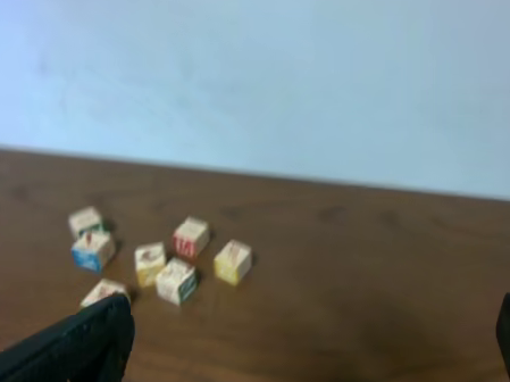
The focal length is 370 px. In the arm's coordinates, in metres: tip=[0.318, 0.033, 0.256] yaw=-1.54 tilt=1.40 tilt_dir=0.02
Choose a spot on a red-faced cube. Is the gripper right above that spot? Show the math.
Red-faced cube: at (192, 232)
Going straight down, the gripper lands: below the picture
Gap right in the picture ≈ -0.129 m
Gap up in the picture ≈ 0.282 m
Picture right, in the arm's axes = (cos(yaw), sin(yaw)) = (cos(-1.54), sin(-1.54)) = (0.031, -1.000)
Picture up, in the arm's axes = (-sin(yaw), cos(yaw)) = (1.000, 0.031)
Move = gap right · picture right + gap up · picture up = -0.129 · (0.031, -1.000) + 0.282 · (1.000, 0.031) = (0.278, 0.138) m
Goal = tip + move = (0.318, 0.033) + (0.278, 0.138) = (0.596, 0.171) m
Distance to move = √(0.278² + 0.138²) = 0.310 m
Lined up (within 0.02 m)? 0.310 ≥ 0.02, so no
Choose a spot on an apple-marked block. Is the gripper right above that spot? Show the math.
Apple-marked block: at (93, 248)
Going straight down, the gripper lands: below the picture
Gap right in the picture ≈ -0.231 m
Gap up in the picture ≈ 0.245 m
Picture right, in the arm's axes = (cos(yaw), sin(yaw)) = (cos(-1.54), sin(-1.54)) = (0.031, -1.000)
Picture up, in the arm's axes = (-sin(yaw), cos(yaw)) = (1.000, 0.031)
Move = gap right · picture right + gap up · picture up = -0.231 · (0.031, -1.000) + 0.245 · (1.000, 0.031) = (0.238, 0.239) m
Goal = tip + move = (0.318, 0.033) + (0.238, 0.239) = (0.556, 0.272) m
Distance to move = √(0.238² + 0.239²) = 0.337 m
Lined up (within 0.02 m)? 0.337 ≥ 0.02, so no
